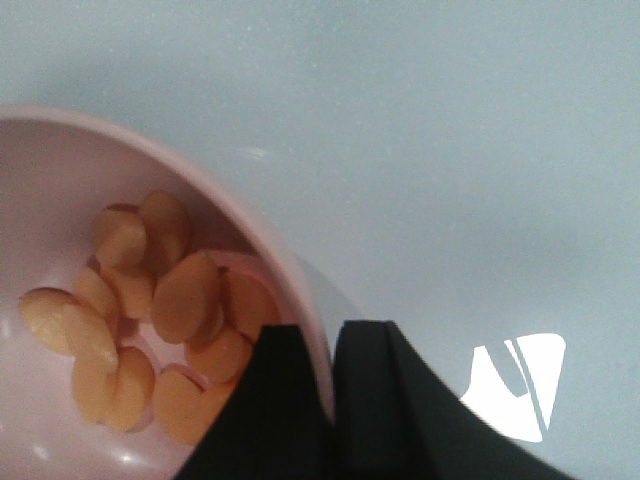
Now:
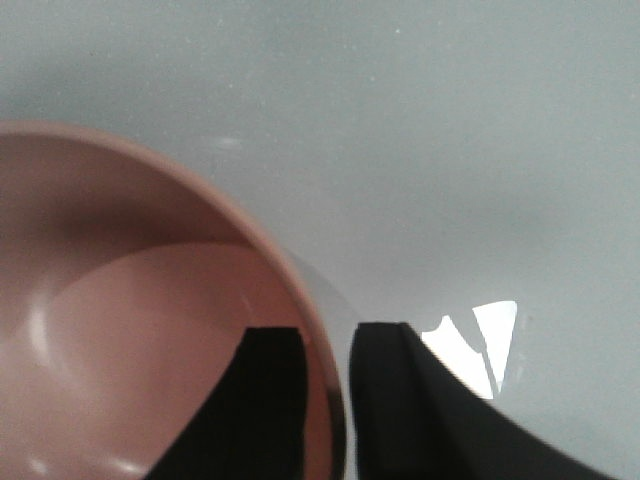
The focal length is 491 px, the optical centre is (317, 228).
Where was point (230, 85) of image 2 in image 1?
[341, 96]
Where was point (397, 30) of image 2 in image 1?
[514, 42]
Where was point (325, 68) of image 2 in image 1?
[438, 79]
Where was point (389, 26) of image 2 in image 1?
[506, 38]
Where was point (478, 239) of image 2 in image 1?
[597, 255]
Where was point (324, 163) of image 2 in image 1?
[433, 174]
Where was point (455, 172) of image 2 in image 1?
[573, 185]
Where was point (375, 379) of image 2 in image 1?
on the gripper
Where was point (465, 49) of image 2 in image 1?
[586, 60]
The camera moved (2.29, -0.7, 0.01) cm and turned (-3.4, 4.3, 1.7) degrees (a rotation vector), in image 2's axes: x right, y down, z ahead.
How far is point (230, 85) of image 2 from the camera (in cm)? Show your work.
Same point in image 1: (341, 96)
Lens distortion: small
Corrected for the turn = (341, 96) rotated by (3.4, -4.3, -1.7) degrees = (300, 64)
Disparity in x = 300 - 230 = 70 px
Pixels from centre = 300 - 317 = -17 px
Depth = (focal length * move right - pixels from centre * move ahead) / disparity = (491 * 2.29 - (-17) * 0.01) / 70 = (1124.39 - (-0.17)) / 70 = 1124.56 / 70 = 16.1 cm
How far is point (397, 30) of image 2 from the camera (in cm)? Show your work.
Same point in image 1: (514, 42)
Lens distortion: small
Corrected for the turn = (514, 42) rotated by (3.4, -4.3, -1.7) degrees = (471, 8)
Disparity in x = 471 - 397 = 74 px
Pixels from centre = 471 - 317 = 154 px
Depth = (focal length * move right - pixels from centre * move ahead) / disparity = (491 * 2.29 - 154 * 0.01) / 74 = (1124.39 - 1.54) / 74 = 1122.85 / 74 = 15.2 cm
